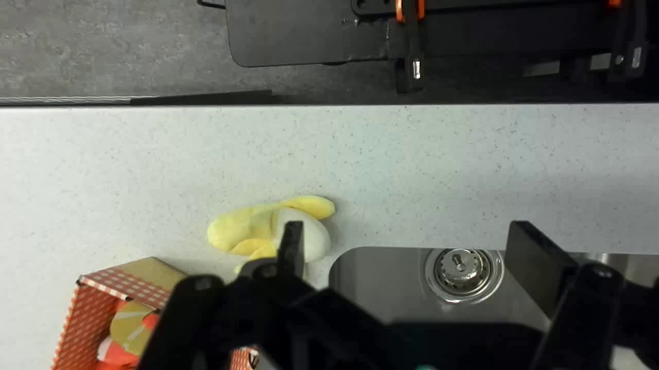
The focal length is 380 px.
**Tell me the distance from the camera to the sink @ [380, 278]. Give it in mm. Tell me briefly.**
585 mm from the camera.

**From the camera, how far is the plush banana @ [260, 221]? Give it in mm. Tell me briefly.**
About 368 mm.

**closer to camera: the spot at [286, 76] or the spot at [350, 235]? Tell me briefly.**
Closer: the spot at [350, 235]

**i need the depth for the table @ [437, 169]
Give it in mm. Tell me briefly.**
384 mm.

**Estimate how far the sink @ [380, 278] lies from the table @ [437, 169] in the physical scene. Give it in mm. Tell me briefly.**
Somewhere around 259 mm.

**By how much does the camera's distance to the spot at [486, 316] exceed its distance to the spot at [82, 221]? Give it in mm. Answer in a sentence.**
That's about 149 mm.

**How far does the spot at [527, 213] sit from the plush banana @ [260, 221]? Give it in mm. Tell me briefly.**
Around 272 mm.

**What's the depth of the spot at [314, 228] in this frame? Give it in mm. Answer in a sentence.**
It's about 371 mm away.

